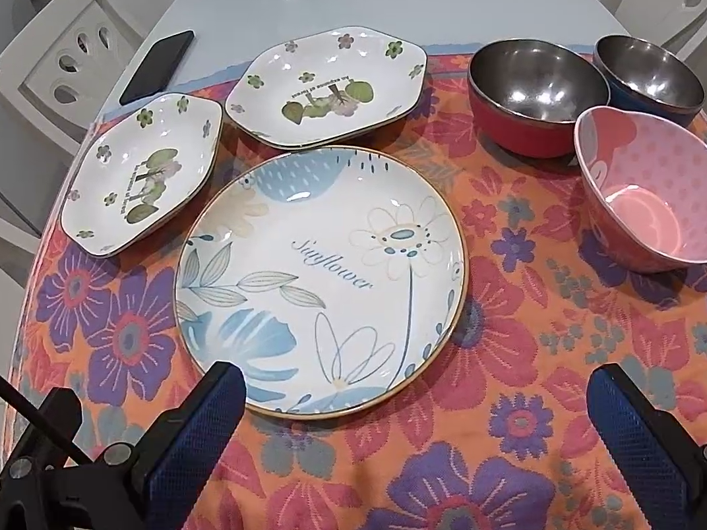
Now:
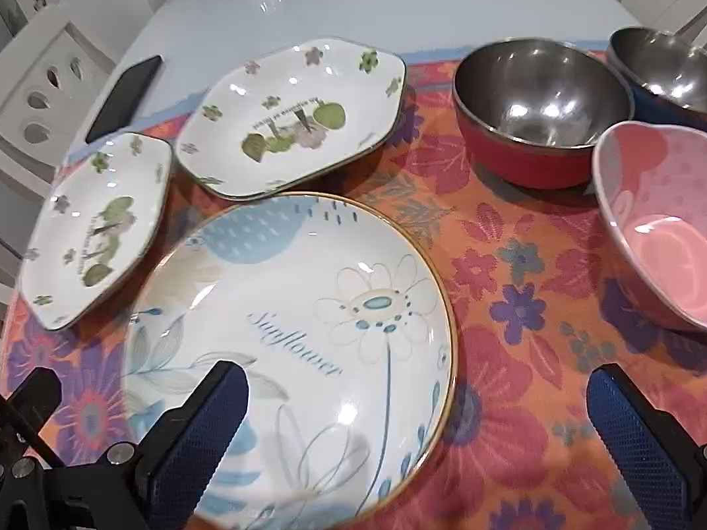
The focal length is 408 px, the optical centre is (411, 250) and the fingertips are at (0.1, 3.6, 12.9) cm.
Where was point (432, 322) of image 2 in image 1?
[448, 247]
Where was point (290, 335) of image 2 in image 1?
[328, 258]
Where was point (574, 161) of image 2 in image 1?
[560, 133]
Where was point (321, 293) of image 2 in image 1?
[355, 226]
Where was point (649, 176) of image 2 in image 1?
[621, 152]
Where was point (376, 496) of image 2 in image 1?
[403, 375]
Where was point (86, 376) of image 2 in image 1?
[126, 301]
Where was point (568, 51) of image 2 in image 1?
[561, 51]
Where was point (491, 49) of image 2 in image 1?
[499, 45]
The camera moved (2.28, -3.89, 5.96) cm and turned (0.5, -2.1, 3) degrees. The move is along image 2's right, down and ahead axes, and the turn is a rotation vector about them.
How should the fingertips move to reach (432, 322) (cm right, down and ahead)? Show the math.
In image 1: (448, 247)
Lens distortion: small
Without the rotation = (448, 247) rotated by (-0.5, 2.1, -3) degrees = (463, 248)
Shift in y = 248 - 322 = -74 px
Pixels from centre = 248 - 250 = -2 px
Depth = (focal length * move down - pixels from centre * move ahead) / shift = (408 * (-3.89) - (-2) * 5.96) / (-74) = (-1587.12 - (-11.92)) / (-74) = -1575.2 / (-74) = 21.3 cm
Right of the camera = (x - centre x) * depth / focal length = (432 - 411) * 21.3 / 408 = 1.1 cm
Down from the camera = (y - centre y) * depth / focal length = (322 - 250) * 21.3 / 408 = 3.8 cm
Offset = (right, down, depth) - fingertips = (1.1, 3.8, 21.3) - (0.1, 3.6, 12.9) = (1.0, 0.2, 8.4) cm
Is that point where the fingertips would close? no
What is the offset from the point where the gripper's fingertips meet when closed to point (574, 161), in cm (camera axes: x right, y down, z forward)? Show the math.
In image 1: (560, 133)
Lens distortion: too large to triangulate
Depth ≈ 21.4 cm
Right of the camera ≈ 9.2 cm
Down from the camera ≈ -5.1 cm
Offset = (right, down, depth) - fingertips = (9.2, -5.1, 21.4) - (0.1, 3.6, 12.9) = (9.1, -8.7, 8.5) cm
Is that point where the fingertips would close? no
